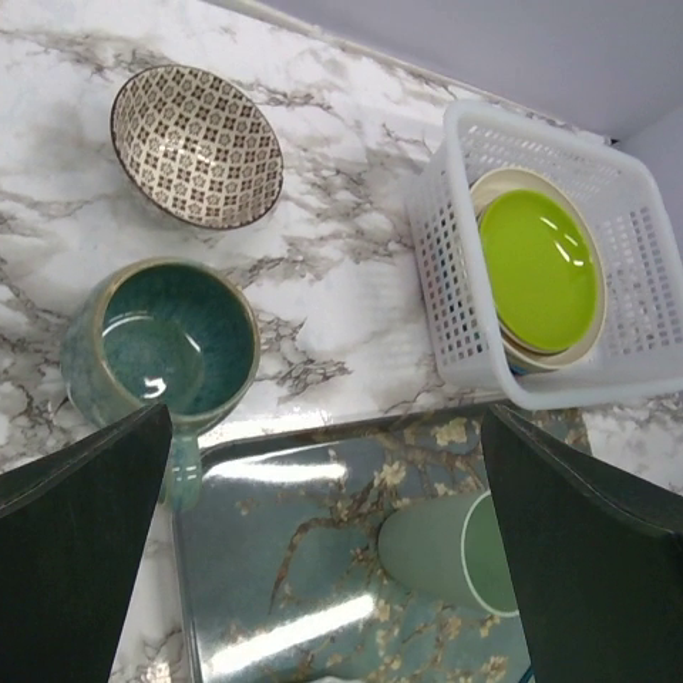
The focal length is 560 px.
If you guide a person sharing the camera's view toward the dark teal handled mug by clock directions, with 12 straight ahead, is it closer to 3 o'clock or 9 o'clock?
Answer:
9 o'clock
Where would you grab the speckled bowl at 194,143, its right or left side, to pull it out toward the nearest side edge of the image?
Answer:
left
